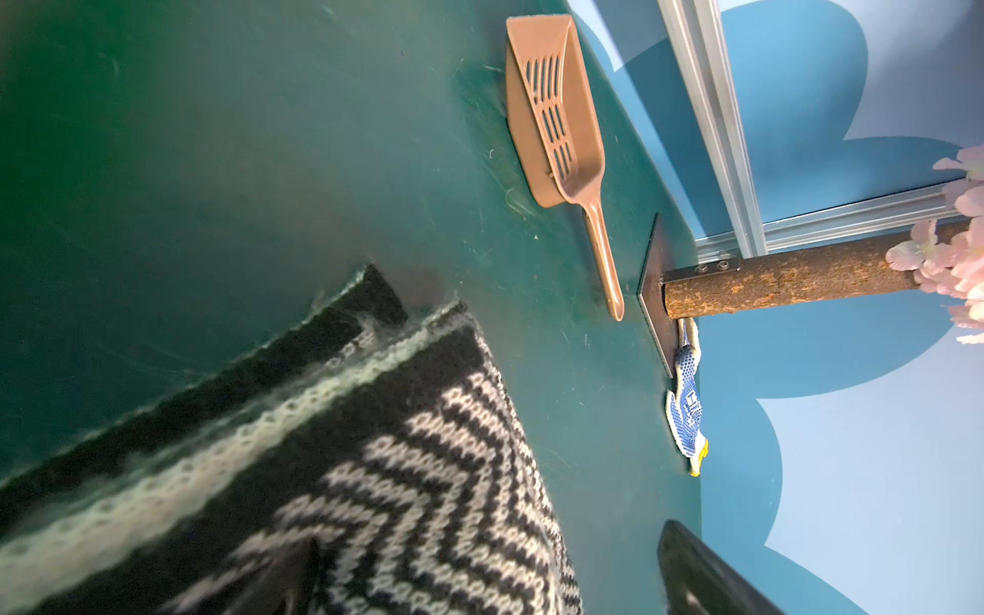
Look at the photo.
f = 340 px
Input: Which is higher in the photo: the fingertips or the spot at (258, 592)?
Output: the fingertips
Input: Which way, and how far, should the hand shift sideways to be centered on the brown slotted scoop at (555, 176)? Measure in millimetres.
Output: 40 millimetres right
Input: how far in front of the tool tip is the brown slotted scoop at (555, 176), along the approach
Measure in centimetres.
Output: 15.4 centimetres
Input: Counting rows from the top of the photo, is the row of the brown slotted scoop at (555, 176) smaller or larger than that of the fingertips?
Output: smaller
